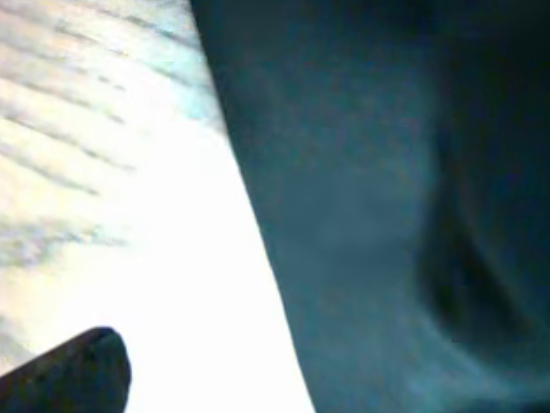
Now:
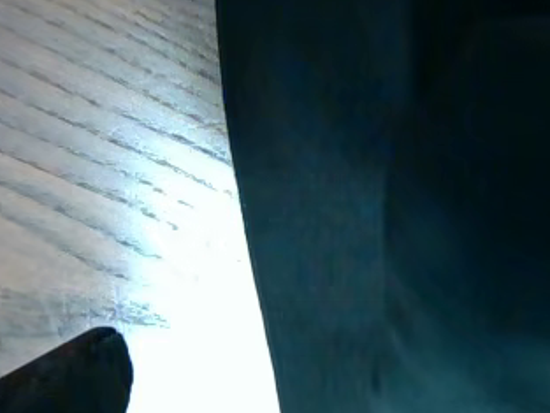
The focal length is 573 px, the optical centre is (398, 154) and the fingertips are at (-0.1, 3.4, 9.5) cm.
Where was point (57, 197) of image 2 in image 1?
[6, 103]
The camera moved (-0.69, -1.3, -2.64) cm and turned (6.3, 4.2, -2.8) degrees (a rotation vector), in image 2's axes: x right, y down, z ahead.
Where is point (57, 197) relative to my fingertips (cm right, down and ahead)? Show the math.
In image 1: (6, 103)
Lens distortion: small
Without the rotation = (6, 103) rotated by (-6.3, -4.2, 2.8) degrees = (-55, 144)
Parallax in x = -55 - 57 = -112 px
Pixels from centre = -55 - 398 = -453 px
Depth = (focal length × move right - pixels from centre × move ahead) / parallax = (573 × (-0.69) - (-453) × (-2.64)) / (-112) = (-395.37 - 1195.92) / (-112) = -1591.29 / (-112) = 14.2 cm
Right of the camera = (x - centre x) × depth / focal length = (57 - 398) × 14.2 / 573 = -8.5 cm
Down from the camera = (y - centre y) × depth / focal length = (197 - 154) × 14.2 / 573 = 1.1 cm
From the fingertips = (right, down, depth) - fingertips = (-8.5, 1.1, 14.2) - (-0.1, 3.4, 9.5) = (-8.4, -2.3, 4.7) cm
Between the fingers? no
